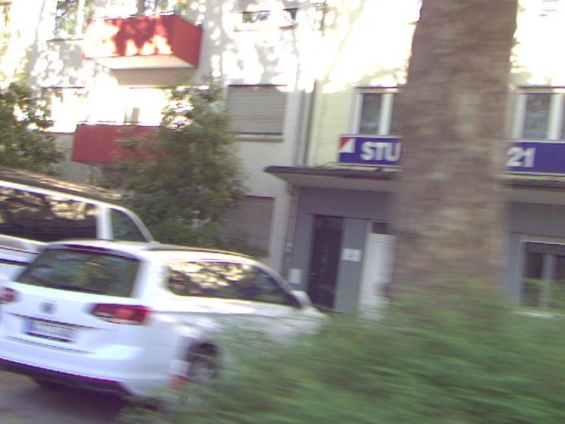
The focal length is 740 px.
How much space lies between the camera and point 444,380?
4.10m

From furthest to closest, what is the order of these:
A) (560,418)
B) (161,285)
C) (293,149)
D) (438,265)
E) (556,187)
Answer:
(293,149) → (556,187) → (161,285) → (438,265) → (560,418)

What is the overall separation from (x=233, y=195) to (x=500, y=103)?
12169mm

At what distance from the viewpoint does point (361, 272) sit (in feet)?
57.0

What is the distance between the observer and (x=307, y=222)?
18.1 meters

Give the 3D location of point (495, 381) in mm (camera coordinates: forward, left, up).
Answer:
(4129, -1176, -905)

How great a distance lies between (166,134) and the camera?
16700mm

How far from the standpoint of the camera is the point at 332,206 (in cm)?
1781

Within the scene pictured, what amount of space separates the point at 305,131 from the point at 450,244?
523 inches

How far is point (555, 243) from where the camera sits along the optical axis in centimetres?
1560

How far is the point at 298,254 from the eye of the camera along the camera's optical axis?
18099mm

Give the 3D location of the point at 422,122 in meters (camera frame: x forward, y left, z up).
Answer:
(5.70, -1.04, 0.64)

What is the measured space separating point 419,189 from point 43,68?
1993cm

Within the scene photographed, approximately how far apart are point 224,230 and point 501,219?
46.3 ft

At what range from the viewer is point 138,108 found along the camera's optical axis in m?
21.4

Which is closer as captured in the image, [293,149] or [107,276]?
[107,276]

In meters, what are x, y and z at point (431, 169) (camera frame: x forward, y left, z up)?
(5.61, -1.10, 0.29)

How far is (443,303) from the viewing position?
543 cm

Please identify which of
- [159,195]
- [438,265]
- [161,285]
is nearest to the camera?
[438,265]

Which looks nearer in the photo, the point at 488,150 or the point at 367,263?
the point at 488,150

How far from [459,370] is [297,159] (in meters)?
14.7

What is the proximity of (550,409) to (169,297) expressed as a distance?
10.5 feet
